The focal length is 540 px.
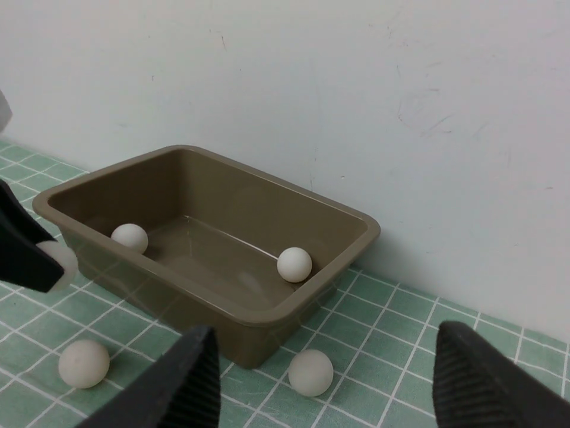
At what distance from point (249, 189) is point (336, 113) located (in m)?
0.144

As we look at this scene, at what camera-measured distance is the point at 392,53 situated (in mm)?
564

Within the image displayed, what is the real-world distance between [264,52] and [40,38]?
36.5 cm

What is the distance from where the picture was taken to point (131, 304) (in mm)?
581

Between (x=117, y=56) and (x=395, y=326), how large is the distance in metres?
0.504

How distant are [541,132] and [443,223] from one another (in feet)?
0.481

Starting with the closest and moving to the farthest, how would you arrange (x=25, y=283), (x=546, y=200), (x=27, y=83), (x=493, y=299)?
(x=25, y=283) → (x=546, y=200) → (x=493, y=299) → (x=27, y=83)

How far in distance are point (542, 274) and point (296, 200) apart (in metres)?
0.289

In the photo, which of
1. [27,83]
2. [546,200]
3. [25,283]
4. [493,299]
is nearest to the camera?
[25,283]

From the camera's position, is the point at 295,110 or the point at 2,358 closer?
the point at 2,358

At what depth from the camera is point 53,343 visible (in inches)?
20.70

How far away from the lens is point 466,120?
0.556 meters

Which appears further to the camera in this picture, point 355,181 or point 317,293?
point 355,181

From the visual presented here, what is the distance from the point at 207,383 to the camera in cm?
10.4

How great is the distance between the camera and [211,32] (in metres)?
0.657

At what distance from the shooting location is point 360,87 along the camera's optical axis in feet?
1.957

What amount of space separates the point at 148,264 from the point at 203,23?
322 mm

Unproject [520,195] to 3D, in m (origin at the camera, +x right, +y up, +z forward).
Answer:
(0.249, 0.019, 0.562)

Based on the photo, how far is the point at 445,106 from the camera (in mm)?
560

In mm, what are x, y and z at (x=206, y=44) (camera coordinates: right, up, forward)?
(-95, 206, 666)

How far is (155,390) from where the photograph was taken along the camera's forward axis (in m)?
0.088

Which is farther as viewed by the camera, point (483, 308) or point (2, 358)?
point (483, 308)

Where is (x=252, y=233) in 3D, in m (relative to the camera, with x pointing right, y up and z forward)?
(-0.042, -0.026, 0.694)
